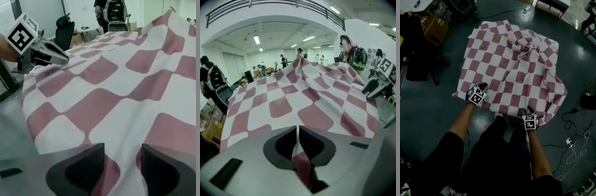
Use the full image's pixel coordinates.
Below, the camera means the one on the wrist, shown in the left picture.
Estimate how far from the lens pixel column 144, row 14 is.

Estimated at 258.1 cm.

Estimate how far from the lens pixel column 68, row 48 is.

Estimated at 131.1 cm.

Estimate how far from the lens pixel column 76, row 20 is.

Estimated at 191.3 cm.

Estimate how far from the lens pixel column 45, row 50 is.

Estimated at 27.3 cm.

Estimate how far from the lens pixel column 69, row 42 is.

Estimated at 127.1 cm.

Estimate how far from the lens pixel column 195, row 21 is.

Estimated at 200.9 cm.

